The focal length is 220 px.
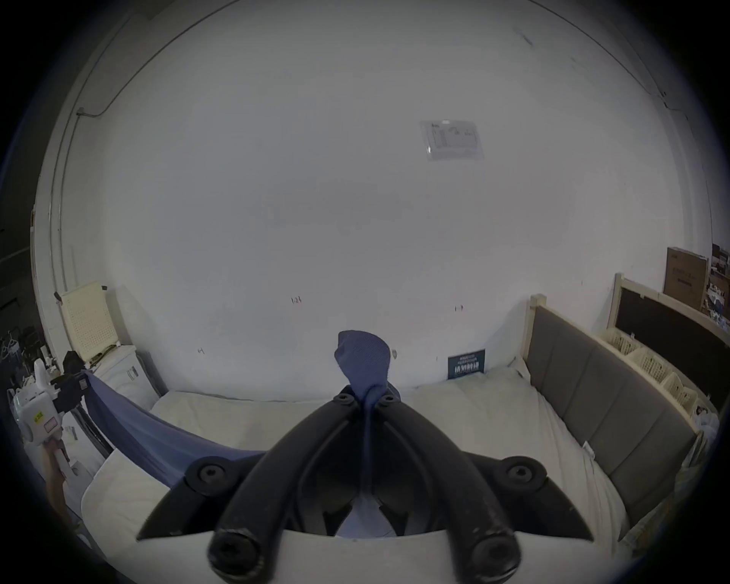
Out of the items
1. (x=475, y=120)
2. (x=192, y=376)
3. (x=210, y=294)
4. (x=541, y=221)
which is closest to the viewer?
(x=475, y=120)

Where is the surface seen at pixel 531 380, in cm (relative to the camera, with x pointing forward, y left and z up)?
(66.0, -67.5, -35.6)

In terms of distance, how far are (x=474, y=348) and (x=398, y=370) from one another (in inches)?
13.20

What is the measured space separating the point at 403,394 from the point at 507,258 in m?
0.68

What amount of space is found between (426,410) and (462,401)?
14.4 cm

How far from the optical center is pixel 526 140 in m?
0.57

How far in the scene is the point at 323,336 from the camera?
2.706 feet

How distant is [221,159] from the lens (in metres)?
0.65

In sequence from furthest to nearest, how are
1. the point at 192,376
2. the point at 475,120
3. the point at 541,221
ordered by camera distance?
1. the point at 192,376
2. the point at 541,221
3. the point at 475,120

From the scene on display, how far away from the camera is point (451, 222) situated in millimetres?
692

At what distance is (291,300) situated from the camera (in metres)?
0.79

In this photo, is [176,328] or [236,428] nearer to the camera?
[236,428]

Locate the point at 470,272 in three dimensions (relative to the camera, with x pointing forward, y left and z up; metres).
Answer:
(0.735, -0.389, 0.075)

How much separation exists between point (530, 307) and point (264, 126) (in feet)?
4.19

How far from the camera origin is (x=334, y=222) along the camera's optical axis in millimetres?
711

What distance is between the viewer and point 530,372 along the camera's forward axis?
67.5 cm

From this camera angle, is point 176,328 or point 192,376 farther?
point 192,376

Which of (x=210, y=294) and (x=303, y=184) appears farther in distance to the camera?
(x=210, y=294)

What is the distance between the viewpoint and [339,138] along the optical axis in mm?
629

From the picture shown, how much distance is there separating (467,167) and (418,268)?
415mm

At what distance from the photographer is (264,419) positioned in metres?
0.74

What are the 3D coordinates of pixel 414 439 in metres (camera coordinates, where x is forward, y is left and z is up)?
(0.062, -0.017, -0.051)

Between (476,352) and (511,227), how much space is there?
0.53 meters
